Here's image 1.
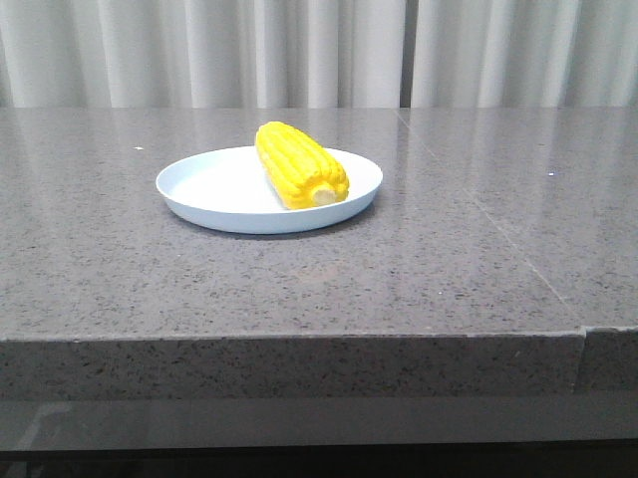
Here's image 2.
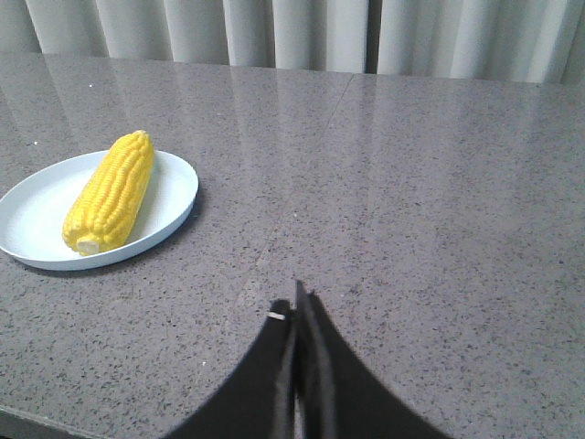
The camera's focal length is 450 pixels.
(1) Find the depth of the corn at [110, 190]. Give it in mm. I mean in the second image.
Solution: Maybe 391 millimeters.
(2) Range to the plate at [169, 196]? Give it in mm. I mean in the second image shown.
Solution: Its depth is about 451 millimeters.
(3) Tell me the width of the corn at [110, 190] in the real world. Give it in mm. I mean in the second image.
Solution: Around 53 millimeters across.
